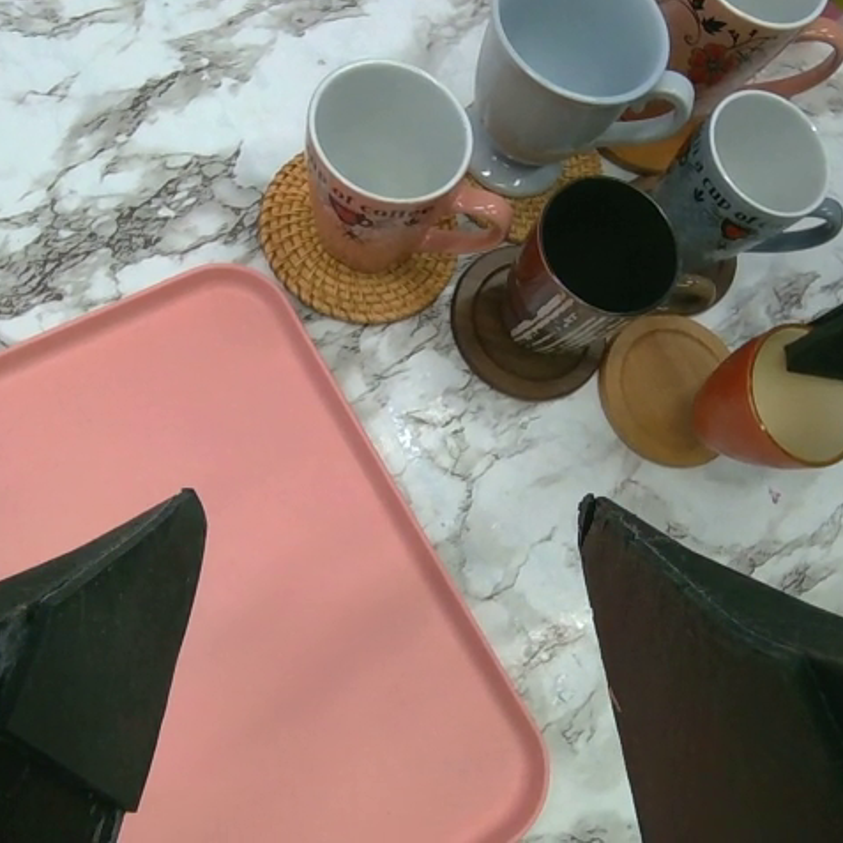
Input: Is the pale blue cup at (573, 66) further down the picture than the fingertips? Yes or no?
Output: No.
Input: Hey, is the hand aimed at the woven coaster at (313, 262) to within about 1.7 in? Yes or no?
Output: no
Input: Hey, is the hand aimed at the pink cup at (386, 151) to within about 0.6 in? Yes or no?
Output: no
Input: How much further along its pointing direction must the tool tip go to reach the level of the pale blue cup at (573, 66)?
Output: The forward distance from the fingertips along the gripper's pointing direction to the pale blue cup at (573, 66) is 29.2 cm.
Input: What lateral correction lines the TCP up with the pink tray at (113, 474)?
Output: With respect to the gripper tips, the lateral displacement of the pink tray at (113, 474) is 13.4 cm to the left.
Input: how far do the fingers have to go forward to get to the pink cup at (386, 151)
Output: To be level with the pink cup at (386, 151), the gripper must still advance 22.0 cm.
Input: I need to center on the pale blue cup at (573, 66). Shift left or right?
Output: Aligning the TCP with the pale blue cup at (573, 66) requires a shift to the right.
